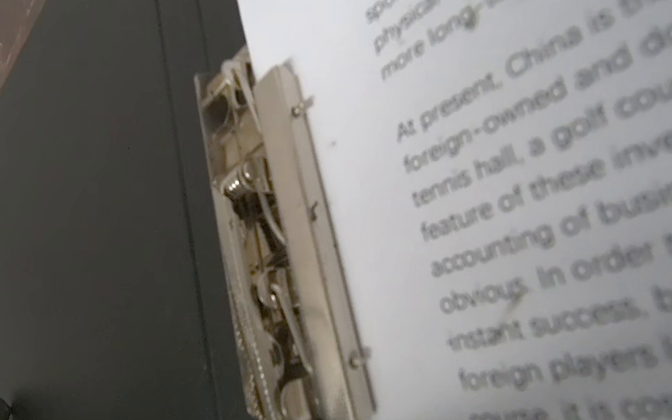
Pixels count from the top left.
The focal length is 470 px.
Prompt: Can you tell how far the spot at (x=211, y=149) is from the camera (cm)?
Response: 11.3 centimetres.

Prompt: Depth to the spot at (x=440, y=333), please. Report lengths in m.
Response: 0.076 metres.

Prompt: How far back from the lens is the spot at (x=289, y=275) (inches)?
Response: 3.8 inches.

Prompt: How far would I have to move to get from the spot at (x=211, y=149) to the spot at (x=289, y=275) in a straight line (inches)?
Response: 1.5 inches.

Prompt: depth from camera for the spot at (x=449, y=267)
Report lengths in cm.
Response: 7.6 centimetres.

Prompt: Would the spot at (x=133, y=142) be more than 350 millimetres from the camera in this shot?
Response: No.

